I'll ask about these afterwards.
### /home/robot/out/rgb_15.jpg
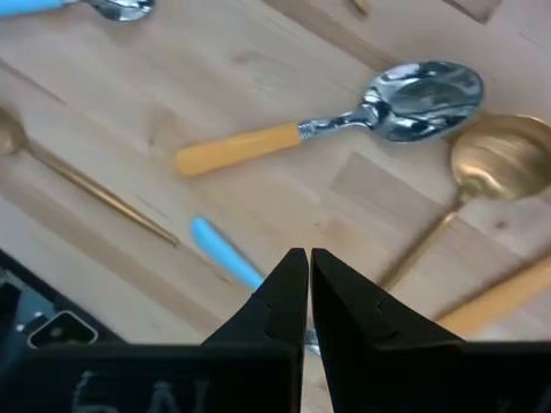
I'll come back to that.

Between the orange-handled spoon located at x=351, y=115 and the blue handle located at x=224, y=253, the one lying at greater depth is the blue handle.
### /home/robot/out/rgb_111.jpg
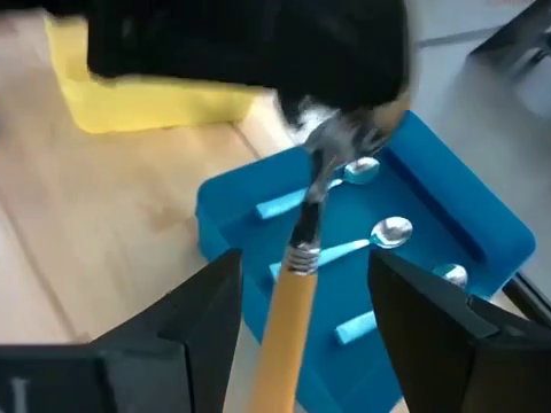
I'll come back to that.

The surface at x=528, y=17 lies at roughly 90.8 inches from the camera.
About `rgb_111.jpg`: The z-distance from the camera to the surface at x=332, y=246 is 13.6 inches.
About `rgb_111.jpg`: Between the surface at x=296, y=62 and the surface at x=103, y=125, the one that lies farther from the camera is the surface at x=103, y=125.
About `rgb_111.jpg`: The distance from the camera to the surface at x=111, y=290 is 10.7 inches.
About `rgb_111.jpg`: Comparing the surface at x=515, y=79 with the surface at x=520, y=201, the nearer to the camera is the surface at x=520, y=201.
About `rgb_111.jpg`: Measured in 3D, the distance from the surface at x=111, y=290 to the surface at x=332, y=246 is 7.4 inches.
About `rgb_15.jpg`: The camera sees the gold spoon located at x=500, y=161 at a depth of 7.3 inches.
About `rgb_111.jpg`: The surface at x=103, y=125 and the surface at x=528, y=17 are 113.0 inches apart.
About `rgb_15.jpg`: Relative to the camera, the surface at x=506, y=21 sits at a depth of 6.9 inches.
